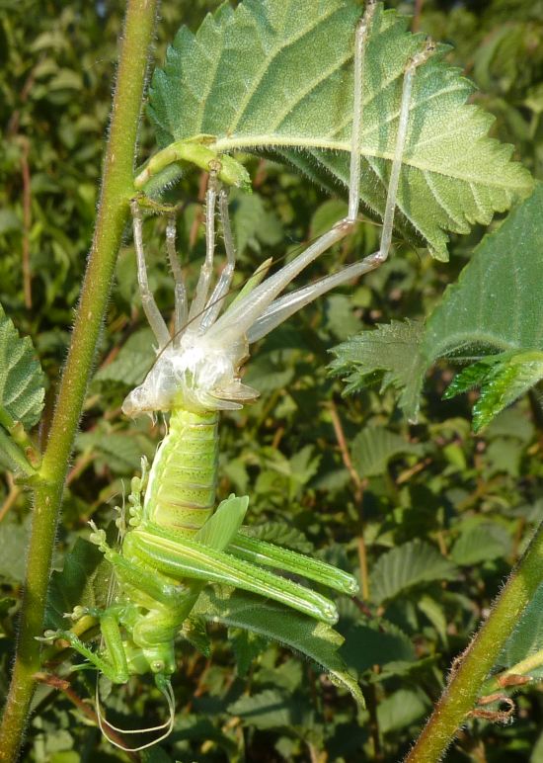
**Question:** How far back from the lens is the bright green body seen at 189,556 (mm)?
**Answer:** Around 116 mm

